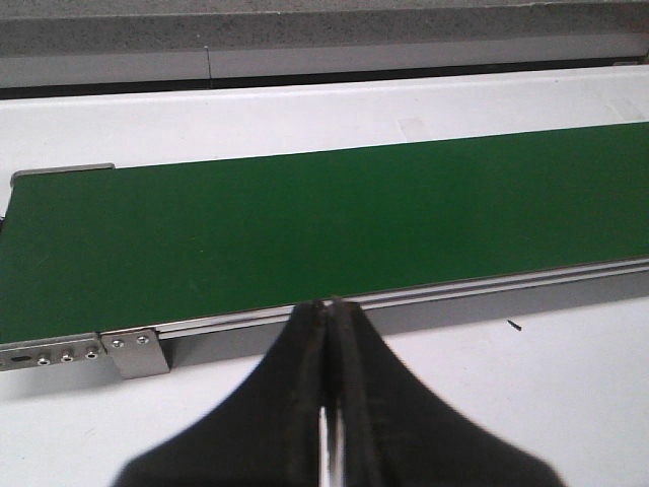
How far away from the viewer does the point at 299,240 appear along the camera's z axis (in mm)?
375

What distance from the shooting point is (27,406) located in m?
0.354

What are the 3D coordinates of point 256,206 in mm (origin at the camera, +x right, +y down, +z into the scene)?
(-55, -12, 394)

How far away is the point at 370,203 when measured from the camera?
0.404 meters

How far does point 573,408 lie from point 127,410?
1.077ft

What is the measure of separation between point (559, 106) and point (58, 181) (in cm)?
55.5

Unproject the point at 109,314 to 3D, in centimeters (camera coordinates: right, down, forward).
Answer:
(-14.1, 6.1, 32.7)

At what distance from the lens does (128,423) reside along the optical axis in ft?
1.153

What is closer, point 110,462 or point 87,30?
point 110,462

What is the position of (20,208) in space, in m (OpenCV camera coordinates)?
(-0.229, -0.009, 0.377)

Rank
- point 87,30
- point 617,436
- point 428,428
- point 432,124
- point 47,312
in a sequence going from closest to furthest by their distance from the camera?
point 428,428
point 47,312
point 617,436
point 87,30
point 432,124

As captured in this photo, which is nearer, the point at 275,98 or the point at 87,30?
the point at 87,30

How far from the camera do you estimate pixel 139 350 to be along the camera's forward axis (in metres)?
0.338

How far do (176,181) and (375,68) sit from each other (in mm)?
321

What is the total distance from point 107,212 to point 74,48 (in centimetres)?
24.6

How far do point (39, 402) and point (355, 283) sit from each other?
24.0cm

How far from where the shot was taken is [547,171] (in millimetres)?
439

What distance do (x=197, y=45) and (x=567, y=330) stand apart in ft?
1.514

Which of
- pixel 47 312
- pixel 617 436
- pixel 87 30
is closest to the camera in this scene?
pixel 47 312

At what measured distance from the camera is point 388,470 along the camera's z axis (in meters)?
0.061

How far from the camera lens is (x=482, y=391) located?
0.383 m

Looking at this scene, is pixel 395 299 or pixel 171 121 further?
pixel 171 121

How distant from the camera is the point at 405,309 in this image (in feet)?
1.389
